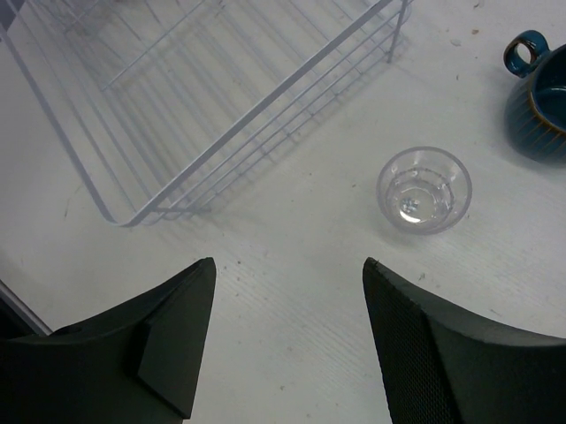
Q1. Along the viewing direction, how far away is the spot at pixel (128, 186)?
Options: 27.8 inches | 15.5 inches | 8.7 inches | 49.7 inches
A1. 15.5 inches

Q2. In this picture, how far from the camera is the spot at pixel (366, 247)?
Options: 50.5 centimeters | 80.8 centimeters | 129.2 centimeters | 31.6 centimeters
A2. 31.6 centimeters

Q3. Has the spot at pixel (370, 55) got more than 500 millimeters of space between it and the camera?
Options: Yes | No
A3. No

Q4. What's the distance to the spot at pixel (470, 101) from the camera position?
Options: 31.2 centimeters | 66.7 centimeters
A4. 31.2 centimeters

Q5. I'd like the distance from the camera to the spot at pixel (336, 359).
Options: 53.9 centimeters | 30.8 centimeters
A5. 30.8 centimeters

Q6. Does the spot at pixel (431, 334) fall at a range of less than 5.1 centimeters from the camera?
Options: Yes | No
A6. No

